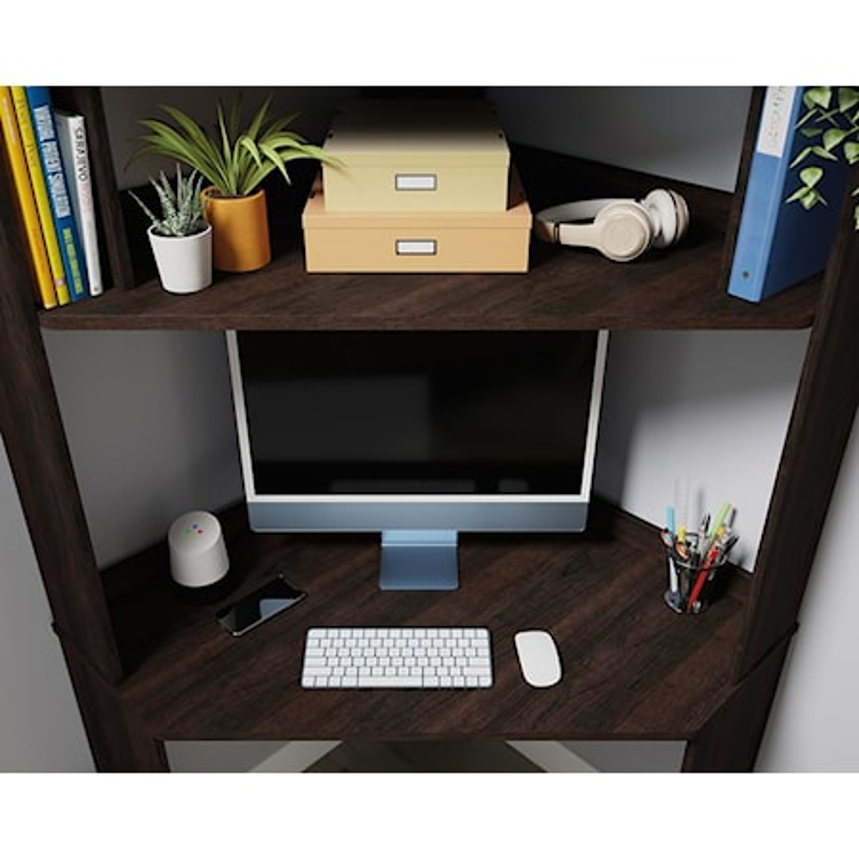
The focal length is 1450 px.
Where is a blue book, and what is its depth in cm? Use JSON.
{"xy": [779, 220], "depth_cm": 192.6}
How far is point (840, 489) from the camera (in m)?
2.252
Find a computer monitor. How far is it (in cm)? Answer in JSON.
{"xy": [419, 438], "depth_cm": 236.7}
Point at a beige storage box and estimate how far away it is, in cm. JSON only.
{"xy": [417, 237], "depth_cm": 202.1}
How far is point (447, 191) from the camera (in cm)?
199.9
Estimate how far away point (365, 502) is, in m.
2.432
